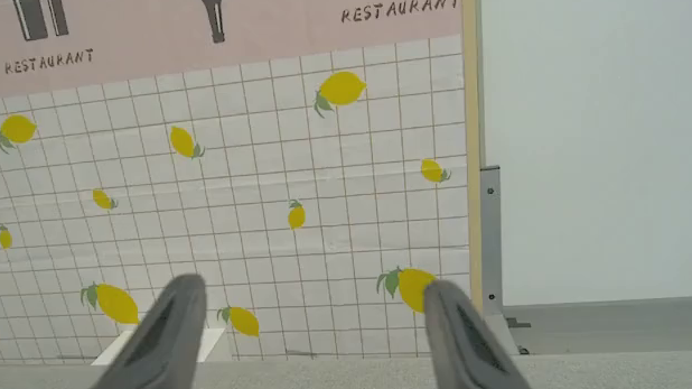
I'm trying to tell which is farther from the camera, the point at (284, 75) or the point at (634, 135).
point at (634, 135)

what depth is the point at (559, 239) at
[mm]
1091

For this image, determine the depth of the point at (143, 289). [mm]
1009

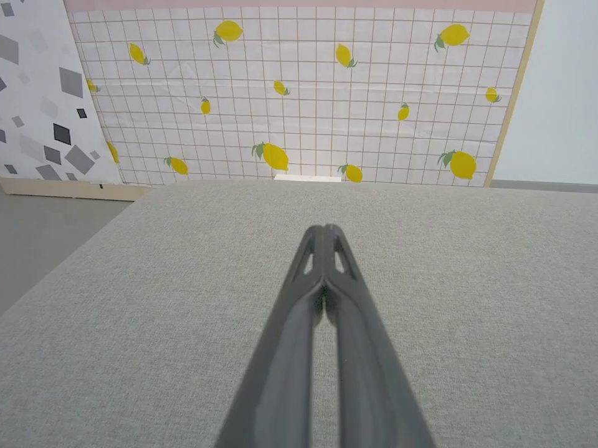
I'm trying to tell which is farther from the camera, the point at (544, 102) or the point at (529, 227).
point at (544, 102)

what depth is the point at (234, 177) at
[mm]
1002

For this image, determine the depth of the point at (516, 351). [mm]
212

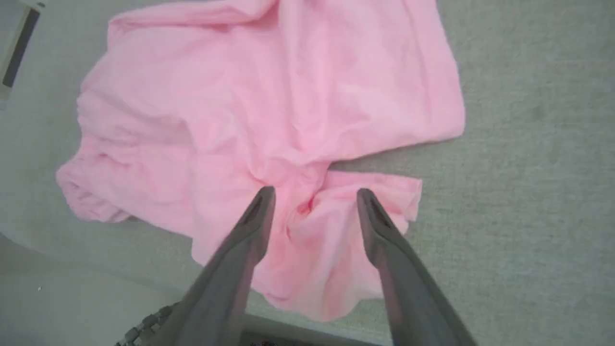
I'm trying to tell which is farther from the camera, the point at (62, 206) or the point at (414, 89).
point at (62, 206)

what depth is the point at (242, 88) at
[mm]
168

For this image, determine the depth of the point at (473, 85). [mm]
135

